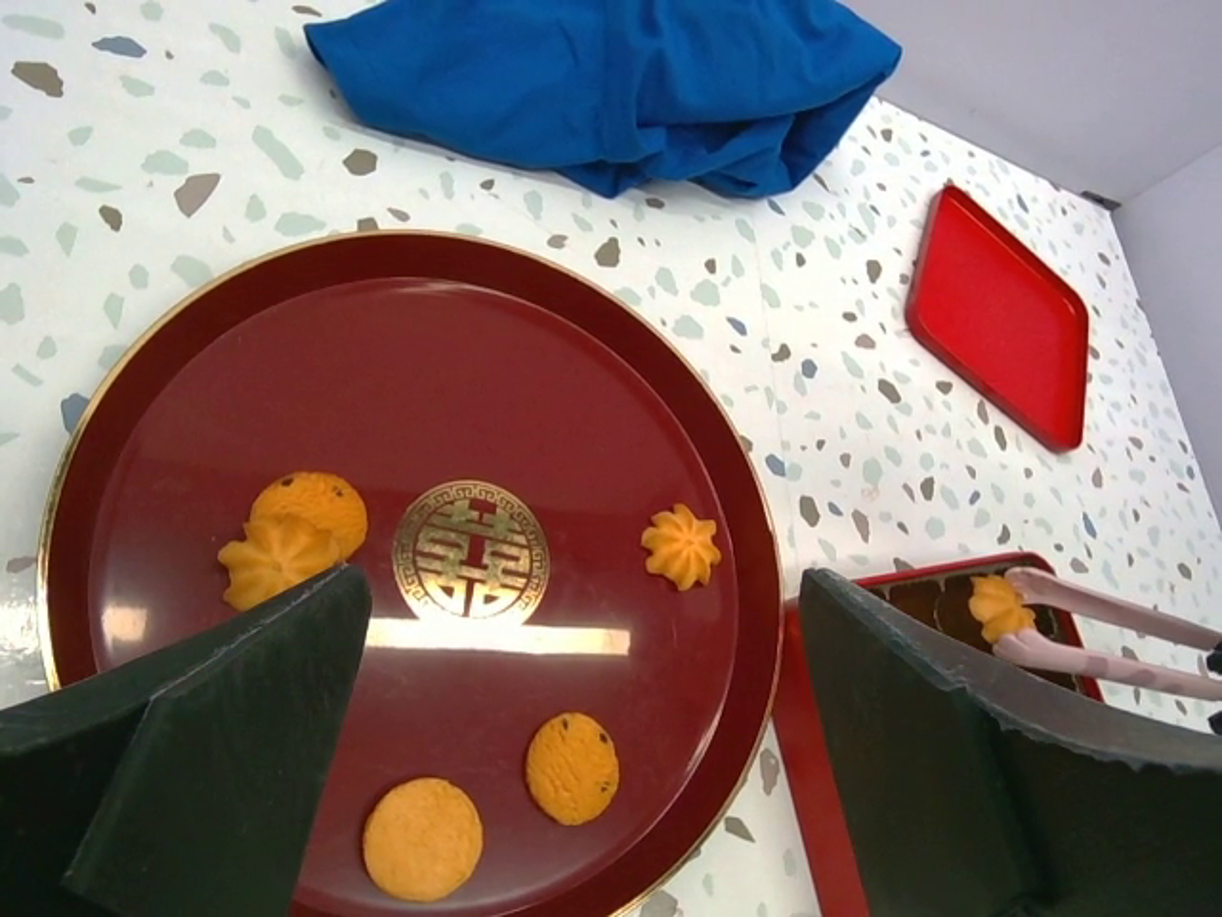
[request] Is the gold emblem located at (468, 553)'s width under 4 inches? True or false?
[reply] true
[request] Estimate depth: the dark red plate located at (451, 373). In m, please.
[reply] 0.352 metres
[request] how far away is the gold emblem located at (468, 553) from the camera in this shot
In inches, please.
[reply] 12.8 inches
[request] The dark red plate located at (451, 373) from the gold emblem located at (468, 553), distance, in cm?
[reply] 8.7 centimetres
